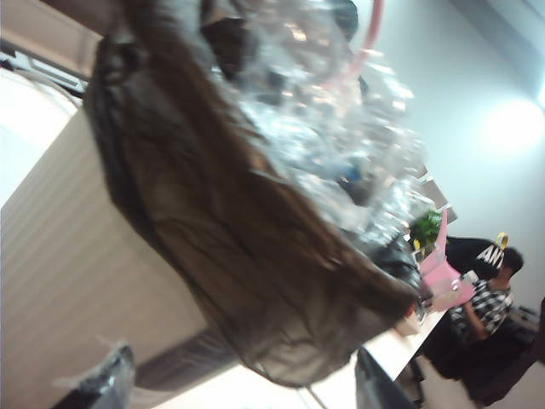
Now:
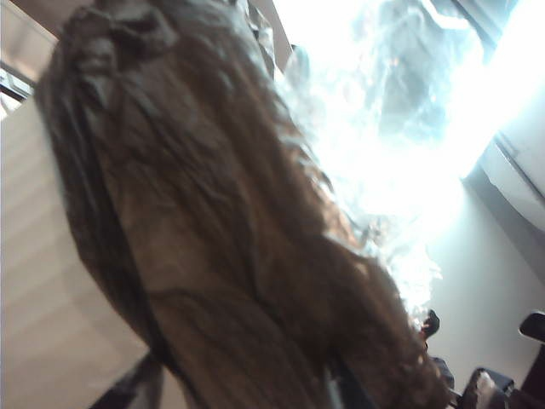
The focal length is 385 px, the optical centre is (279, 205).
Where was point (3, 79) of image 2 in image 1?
[75, 85]
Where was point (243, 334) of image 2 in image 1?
[216, 241]
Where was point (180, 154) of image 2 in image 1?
[163, 132]
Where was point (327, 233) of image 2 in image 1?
[252, 171]
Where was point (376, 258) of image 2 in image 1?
[293, 185]
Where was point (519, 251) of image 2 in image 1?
out of view
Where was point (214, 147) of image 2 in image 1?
[180, 125]
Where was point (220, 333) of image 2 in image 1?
[201, 242]
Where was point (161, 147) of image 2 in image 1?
[152, 129]
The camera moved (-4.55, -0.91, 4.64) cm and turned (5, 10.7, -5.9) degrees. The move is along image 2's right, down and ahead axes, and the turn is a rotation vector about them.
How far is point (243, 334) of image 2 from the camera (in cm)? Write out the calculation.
Same point in image 1: (216, 241)
Lens distortion: small
With the camera's turn undone = (216, 241) rotated by (-5, -10.7, 5.9) degrees = (132, 267)
Shift in x = 132 - 243 = -111 px
Pixels from centre = 132 - 279 = -147 px
Depth = (focal length × move right - pixels from centre × move ahead) / shift = (385 × (-4.55) - (-147) × 4.64) / (-111) = (-1751.75 - (-682.08)) / (-111) = -1069.67 / (-111) = 9.6 cm
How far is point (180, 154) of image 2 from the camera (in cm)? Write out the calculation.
Same point in image 1: (163, 132)
Lens distortion: small
With the camera's turn undone = (163, 132) rotated by (-5, -10.7, 5.9) degrees = (89, 146)
Shift in x = 89 - 180 = -91 px
Pixels from centre = 89 - 279 = -190 px
Depth = (focal length × move right - pixels from centre × move ahead) / shift = (385 × (-4.55) - (-190) × 4.64) / (-91) = (-1751.75 - (-881.6)) / (-91) = -870.15 / (-91) = 9.6 cm
